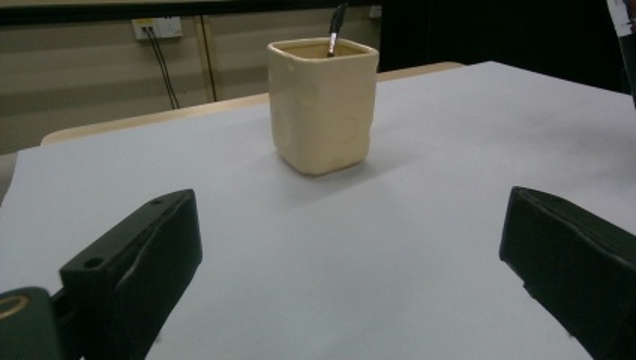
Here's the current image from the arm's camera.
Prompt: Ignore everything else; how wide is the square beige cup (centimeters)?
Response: 10 cm.

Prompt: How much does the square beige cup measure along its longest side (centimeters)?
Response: 13 cm.

